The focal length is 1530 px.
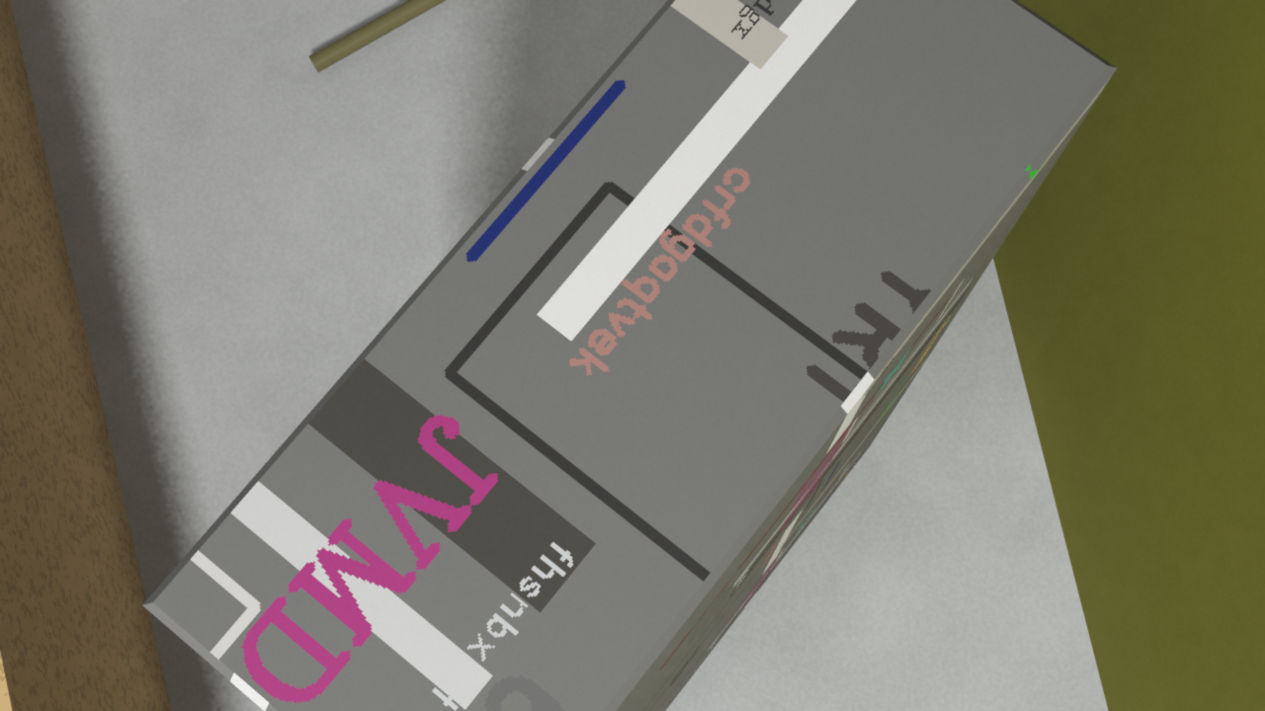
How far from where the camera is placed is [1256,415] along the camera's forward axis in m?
0.199

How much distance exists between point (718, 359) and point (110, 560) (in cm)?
18.8

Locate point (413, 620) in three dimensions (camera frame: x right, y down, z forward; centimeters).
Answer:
(-1.8, 2.2, 12.4)

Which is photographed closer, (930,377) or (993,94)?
(993,94)

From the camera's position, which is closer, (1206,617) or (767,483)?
(767,483)

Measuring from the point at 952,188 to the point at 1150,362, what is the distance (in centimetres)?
11.4

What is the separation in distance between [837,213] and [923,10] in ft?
0.070

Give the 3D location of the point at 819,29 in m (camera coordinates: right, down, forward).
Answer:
(0.017, -0.029, 0.137)

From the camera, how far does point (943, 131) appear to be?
0.442 ft

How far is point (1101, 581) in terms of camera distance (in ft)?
0.910

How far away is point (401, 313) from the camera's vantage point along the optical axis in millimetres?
131

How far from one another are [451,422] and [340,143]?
0.203 m

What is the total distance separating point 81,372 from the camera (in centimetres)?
29.9

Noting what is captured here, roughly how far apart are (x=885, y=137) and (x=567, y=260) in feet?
0.099

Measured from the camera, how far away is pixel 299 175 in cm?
31.9

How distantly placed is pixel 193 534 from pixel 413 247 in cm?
7.2

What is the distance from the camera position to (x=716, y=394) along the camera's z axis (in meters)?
0.129

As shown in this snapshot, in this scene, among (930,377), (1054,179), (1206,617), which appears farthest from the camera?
(930,377)

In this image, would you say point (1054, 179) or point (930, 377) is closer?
point (1054, 179)

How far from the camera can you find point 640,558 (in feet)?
0.411

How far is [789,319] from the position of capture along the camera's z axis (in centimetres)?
13.0

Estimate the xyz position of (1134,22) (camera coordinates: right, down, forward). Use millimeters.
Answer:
(71, -47, 217)

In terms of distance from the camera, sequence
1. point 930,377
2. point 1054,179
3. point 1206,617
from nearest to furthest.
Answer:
point 1206,617
point 1054,179
point 930,377
